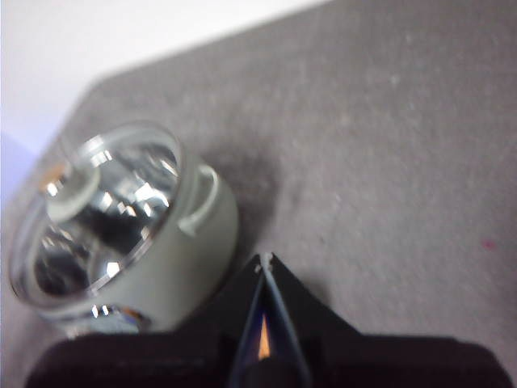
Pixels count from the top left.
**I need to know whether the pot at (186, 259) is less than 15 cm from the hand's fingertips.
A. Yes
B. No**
B. No

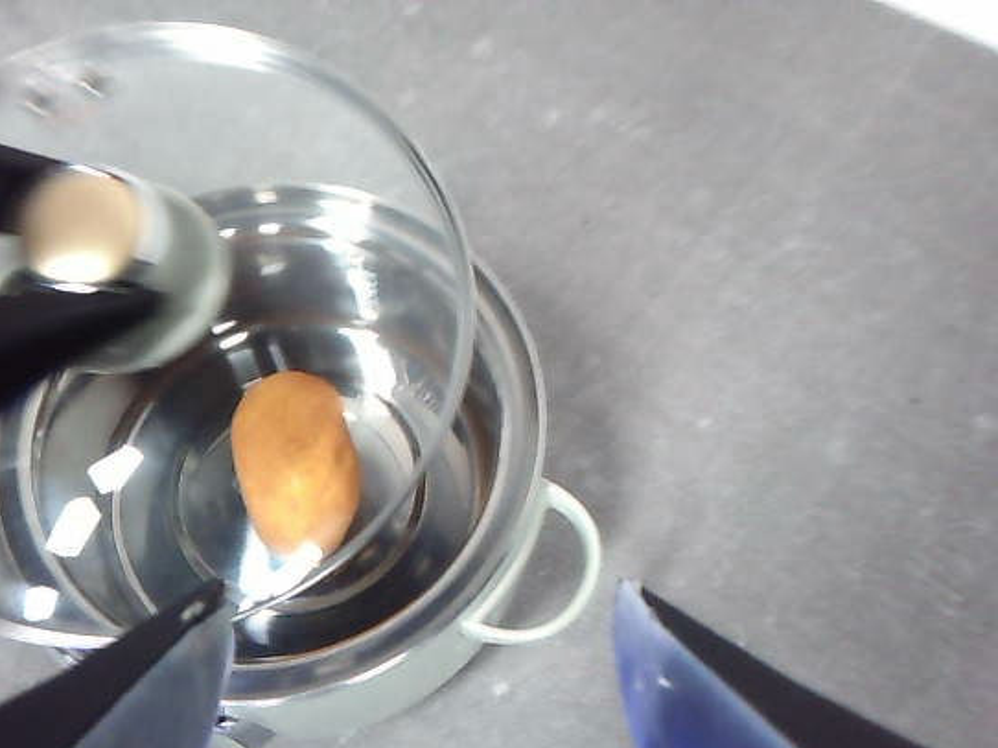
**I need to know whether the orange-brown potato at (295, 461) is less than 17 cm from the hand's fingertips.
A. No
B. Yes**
A. No

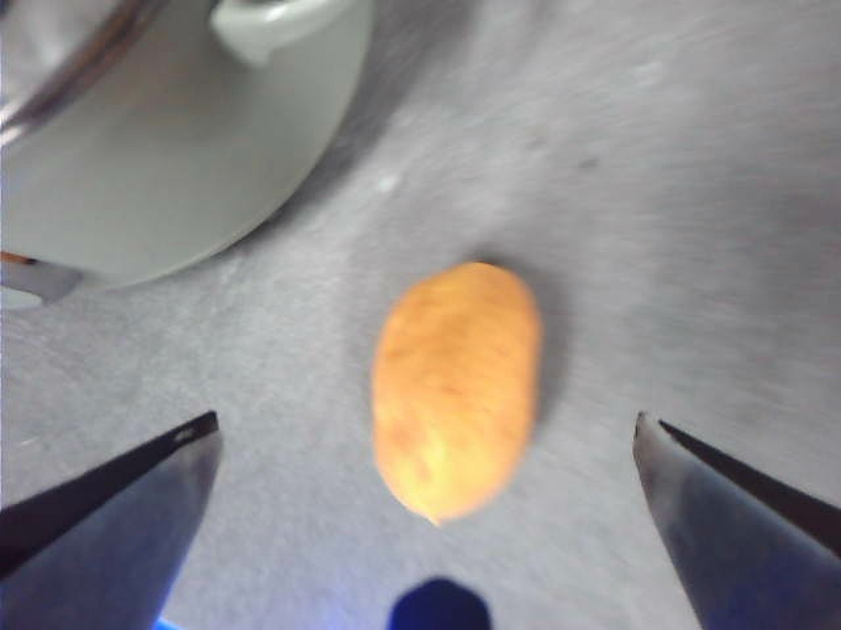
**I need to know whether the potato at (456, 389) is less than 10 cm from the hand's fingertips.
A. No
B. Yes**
B. Yes

